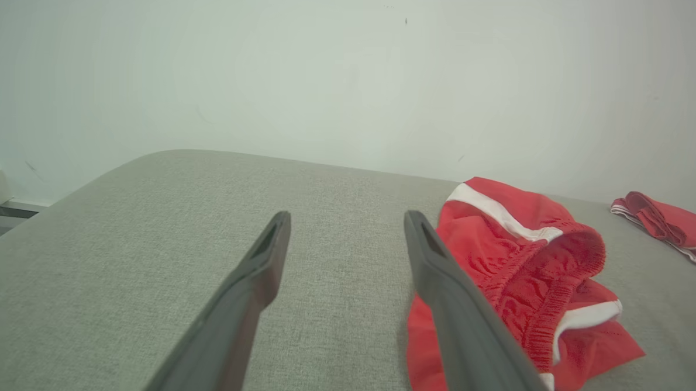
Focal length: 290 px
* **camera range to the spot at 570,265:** 9.3 inches
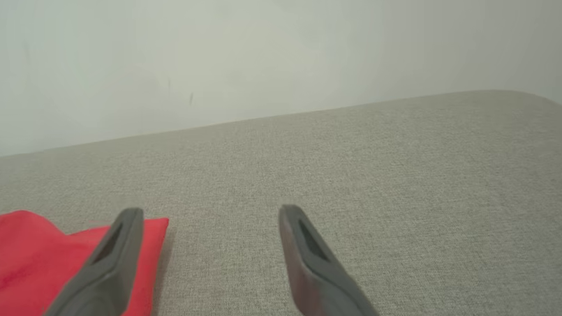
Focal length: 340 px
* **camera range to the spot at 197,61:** 22.9 inches
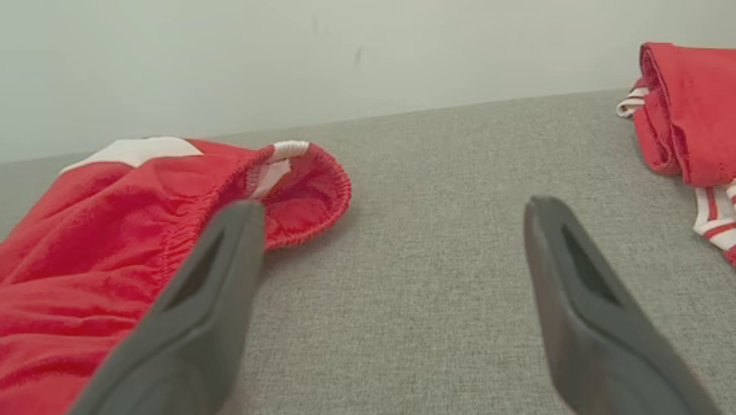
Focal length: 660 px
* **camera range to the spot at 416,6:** 22.6 inches
